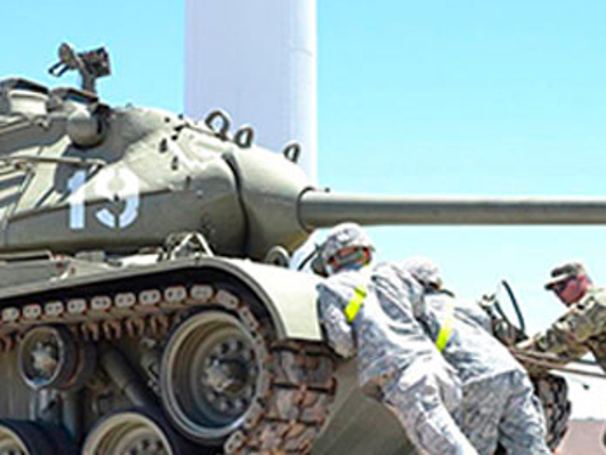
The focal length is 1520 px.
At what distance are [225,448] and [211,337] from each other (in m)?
0.94

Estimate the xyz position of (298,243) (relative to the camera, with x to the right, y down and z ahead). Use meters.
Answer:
(-0.03, 0.12, 11.56)

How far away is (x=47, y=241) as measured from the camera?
11.1 m

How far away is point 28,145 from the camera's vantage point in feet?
39.8

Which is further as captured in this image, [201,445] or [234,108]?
[234,108]

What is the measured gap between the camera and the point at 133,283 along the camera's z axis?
9.45 metres

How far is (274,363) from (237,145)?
3400mm

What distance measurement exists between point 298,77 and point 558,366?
376 inches

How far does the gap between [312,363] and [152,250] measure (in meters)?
2.69

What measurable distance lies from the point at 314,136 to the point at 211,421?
9976 millimetres

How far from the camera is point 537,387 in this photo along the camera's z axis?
1080 cm

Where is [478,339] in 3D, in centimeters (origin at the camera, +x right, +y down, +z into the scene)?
(104, 66, 904)

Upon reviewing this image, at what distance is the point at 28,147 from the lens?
1211 centimetres

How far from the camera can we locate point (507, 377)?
8.87 meters

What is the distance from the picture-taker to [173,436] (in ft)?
30.1

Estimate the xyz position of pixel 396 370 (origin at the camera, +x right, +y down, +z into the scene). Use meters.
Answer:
(0.51, 0.78, 8.32)

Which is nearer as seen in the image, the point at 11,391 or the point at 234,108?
the point at 11,391

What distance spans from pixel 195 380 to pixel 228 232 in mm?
1990

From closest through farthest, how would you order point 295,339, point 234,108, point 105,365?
1. point 295,339
2. point 105,365
3. point 234,108

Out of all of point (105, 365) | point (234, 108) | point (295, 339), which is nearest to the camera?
point (295, 339)

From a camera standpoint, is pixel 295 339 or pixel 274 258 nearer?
pixel 295 339

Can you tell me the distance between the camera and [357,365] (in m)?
8.56

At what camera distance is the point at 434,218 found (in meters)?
10.6
